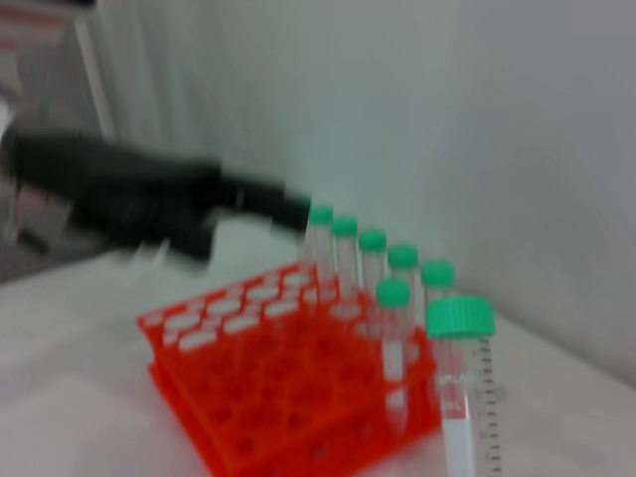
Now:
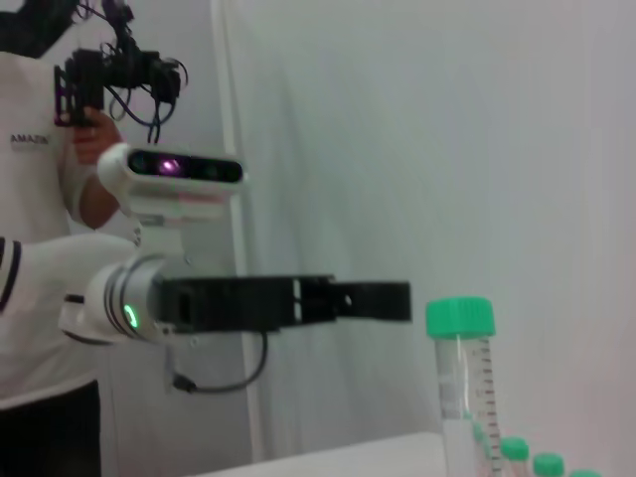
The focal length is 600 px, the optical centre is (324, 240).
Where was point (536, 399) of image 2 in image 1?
[379, 181]
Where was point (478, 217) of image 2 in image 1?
out of view
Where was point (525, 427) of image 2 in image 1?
[370, 207]
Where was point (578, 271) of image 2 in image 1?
[419, 49]
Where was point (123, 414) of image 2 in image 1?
out of view
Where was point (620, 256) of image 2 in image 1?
[458, 32]
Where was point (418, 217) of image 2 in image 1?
out of view
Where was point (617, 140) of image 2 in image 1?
out of view
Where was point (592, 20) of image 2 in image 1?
out of view
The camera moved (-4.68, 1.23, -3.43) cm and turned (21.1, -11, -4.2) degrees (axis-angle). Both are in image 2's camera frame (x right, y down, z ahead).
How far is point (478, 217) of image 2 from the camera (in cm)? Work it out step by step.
Match in image 1: out of view, so can't triangulate
Depth by eye ≈ 73.3 cm
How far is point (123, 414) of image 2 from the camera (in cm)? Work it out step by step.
Match in image 1: out of view, so can't triangulate
Depth by eye ≈ 172.5 cm
